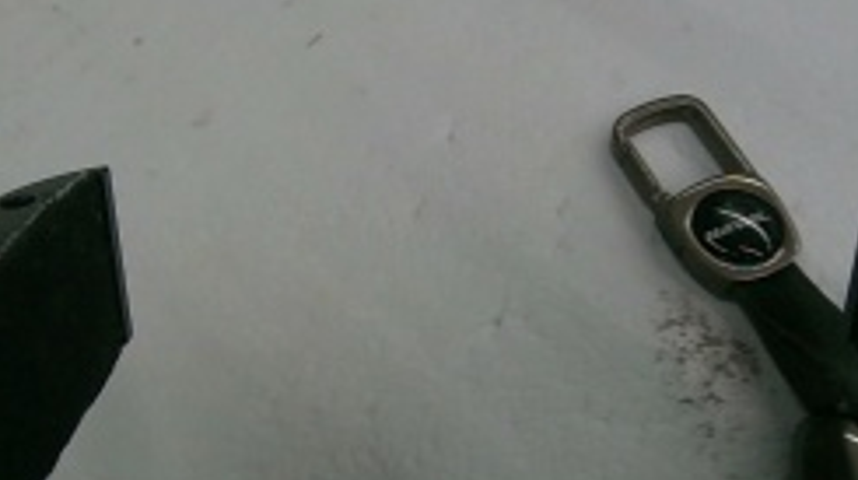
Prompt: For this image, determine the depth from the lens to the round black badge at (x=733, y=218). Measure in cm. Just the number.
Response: 13.8

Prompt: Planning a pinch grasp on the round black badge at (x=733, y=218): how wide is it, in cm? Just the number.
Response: 1.5

